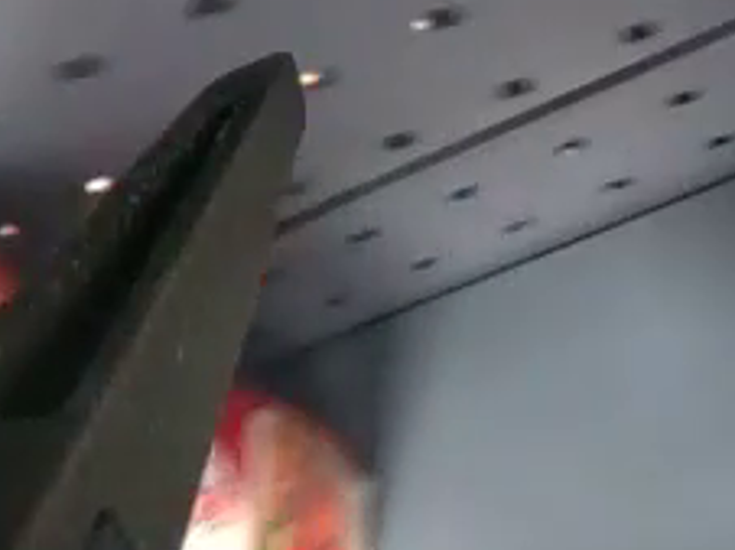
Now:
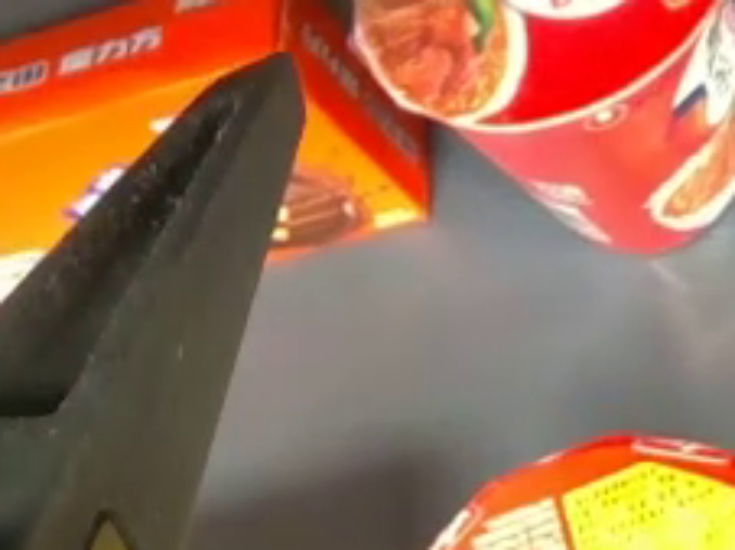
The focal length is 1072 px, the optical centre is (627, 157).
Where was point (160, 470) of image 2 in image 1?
on the gripper
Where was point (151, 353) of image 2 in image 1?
on the gripper
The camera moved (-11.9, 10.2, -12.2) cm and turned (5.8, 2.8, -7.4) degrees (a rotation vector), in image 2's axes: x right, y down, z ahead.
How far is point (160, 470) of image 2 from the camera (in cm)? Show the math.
Same point in image 1: it moves with the camera, so can't triangulate
Depth by eye ≈ 8.8 cm
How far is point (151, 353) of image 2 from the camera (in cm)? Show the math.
Same point in image 1: it moves with the camera, so can't triangulate
Depth by eye ≈ 8.6 cm
